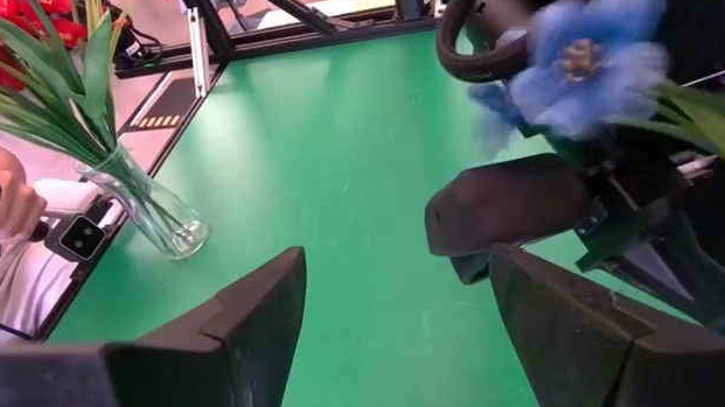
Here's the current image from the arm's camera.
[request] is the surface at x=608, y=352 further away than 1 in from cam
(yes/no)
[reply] Yes
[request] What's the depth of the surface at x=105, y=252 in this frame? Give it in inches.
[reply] 18.9 in
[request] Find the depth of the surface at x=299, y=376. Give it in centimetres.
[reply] 32.2 cm
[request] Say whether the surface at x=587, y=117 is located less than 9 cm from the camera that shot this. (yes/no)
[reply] No
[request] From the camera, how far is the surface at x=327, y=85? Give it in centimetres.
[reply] 59.9 cm
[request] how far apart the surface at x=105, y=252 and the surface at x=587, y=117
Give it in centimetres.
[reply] 54.7 cm
